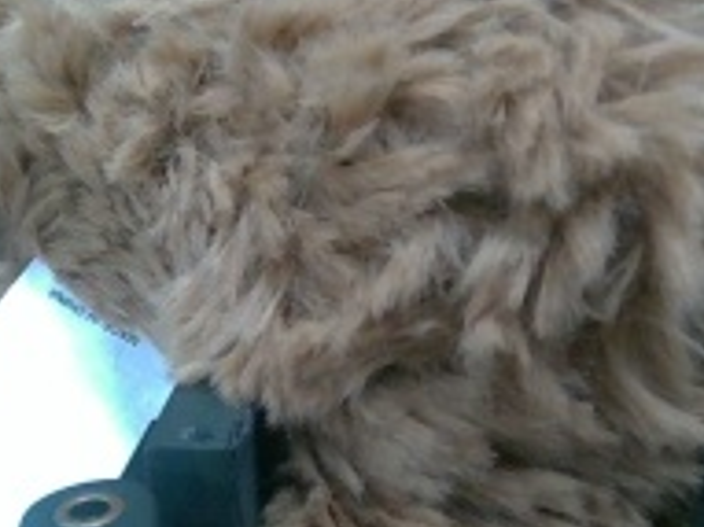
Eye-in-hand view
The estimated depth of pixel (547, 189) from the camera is 2.6 inches.
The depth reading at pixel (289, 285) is 2.9 inches.
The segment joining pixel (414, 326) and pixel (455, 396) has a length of 0.3 inches.
